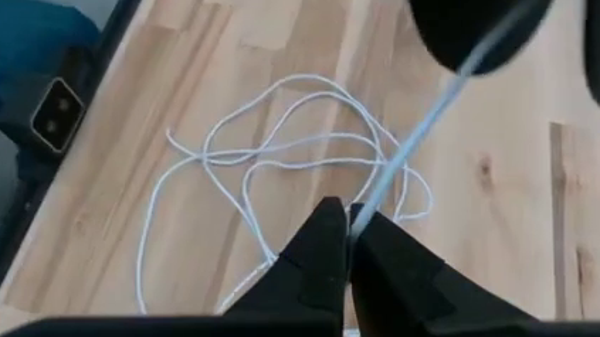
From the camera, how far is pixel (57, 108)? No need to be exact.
32 cm.
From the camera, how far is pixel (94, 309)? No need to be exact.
30 cm.
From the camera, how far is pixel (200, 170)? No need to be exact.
34 cm.
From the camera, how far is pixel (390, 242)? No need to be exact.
8 cm.
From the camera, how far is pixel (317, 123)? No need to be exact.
36 cm.
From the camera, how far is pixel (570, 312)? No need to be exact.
31 cm.
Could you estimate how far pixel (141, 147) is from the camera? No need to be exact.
35 cm.
